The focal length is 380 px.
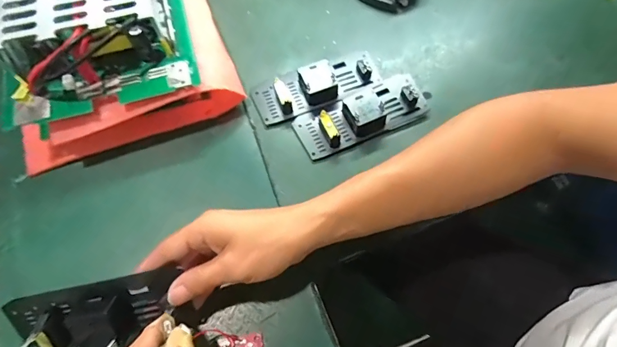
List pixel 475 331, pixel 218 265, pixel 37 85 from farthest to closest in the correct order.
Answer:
pixel 475 331, pixel 37 85, pixel 218 265

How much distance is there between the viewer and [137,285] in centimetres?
30.9

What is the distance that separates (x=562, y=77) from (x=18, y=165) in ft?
1.973

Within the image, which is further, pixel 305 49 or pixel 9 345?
pixel 305 49

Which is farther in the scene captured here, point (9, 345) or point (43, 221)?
point (43, 221)

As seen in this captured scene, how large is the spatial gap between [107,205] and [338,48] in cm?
30.9

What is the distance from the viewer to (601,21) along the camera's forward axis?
1.574 feet

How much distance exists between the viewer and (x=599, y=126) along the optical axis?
292 mm

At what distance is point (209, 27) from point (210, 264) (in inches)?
10.34

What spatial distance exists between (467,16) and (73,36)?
432mm

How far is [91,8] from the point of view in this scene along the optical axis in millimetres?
339

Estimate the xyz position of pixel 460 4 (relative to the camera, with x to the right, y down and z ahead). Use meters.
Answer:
(0.191, -0.213, 0.478)

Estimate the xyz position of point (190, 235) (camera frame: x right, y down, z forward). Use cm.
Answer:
(-9.2, 4.9, 29.7)

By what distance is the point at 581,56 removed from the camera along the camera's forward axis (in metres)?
0.443

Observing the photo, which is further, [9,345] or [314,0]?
[314,0]

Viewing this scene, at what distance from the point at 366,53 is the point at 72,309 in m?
0.383

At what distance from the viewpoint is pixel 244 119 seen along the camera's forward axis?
1.388 ft

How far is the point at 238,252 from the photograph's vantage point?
0.287m

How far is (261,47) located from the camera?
460mm

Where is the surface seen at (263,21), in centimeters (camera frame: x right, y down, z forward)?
(-5.6, -19.2, 47.9)

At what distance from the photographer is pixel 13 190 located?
38.5cm

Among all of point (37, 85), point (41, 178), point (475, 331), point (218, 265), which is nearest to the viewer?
point (218, 265)

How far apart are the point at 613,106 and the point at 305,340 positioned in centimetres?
31.1
